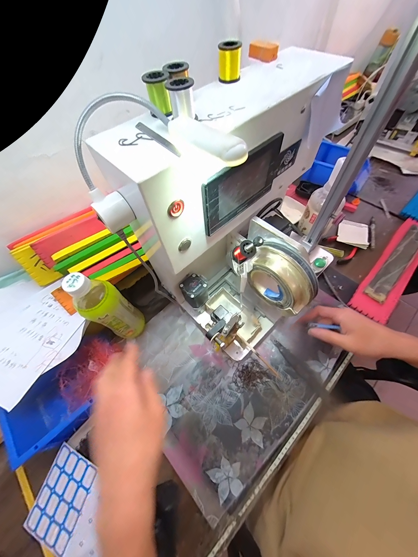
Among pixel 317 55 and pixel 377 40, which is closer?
pixel 317 55

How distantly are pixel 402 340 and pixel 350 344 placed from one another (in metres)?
0.069

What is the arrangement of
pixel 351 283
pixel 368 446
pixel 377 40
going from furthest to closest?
pixel 377 40
pixel 351 283
pixel 368 446

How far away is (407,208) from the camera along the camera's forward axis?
1.875ft

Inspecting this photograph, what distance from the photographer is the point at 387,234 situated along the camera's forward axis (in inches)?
21.97

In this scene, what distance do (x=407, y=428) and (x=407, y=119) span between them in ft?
3.127

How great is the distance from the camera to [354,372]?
0.537m

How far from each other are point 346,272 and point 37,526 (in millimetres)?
753

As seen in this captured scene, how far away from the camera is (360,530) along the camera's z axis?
0.208 metres

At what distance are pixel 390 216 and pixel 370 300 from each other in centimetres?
30.9

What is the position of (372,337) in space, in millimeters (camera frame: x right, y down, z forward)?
(249, 89, 313)

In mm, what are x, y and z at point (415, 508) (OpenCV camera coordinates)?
(194, 216, 194)

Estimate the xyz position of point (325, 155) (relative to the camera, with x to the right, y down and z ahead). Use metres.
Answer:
(0.358, -0.377, 0.632)

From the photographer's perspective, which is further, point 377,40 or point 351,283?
point 377,40

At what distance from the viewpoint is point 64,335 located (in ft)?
1.247

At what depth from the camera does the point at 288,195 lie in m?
0.639

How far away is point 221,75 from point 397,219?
2.041ft

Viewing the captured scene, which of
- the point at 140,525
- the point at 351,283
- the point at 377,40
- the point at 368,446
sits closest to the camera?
the point at 140,525

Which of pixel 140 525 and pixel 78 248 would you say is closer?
pixel 140 525

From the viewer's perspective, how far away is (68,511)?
31.5cm

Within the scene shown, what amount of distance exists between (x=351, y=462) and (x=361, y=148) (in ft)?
1.596

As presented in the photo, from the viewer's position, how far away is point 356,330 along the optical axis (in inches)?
12.66

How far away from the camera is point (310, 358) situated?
41.6cm
